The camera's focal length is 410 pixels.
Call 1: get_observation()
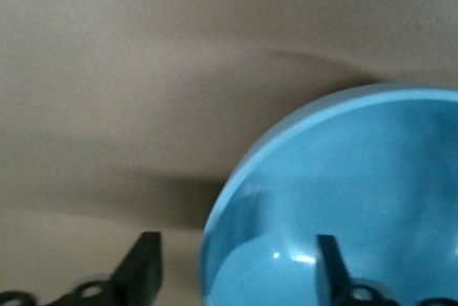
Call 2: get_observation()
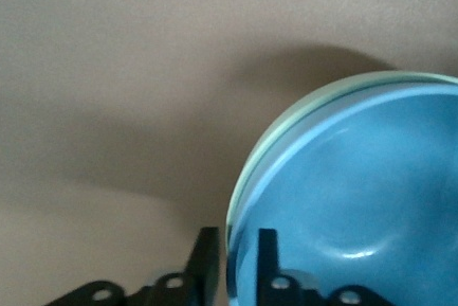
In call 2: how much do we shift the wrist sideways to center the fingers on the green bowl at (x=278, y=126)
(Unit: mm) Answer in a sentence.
Centering the tool tip on the green bowl at (x=278, y=126) calls for a sideways translation of 16 millimetres right.
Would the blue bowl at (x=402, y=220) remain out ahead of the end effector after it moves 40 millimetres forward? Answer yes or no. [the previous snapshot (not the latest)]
no
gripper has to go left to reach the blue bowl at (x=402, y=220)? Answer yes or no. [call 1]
no
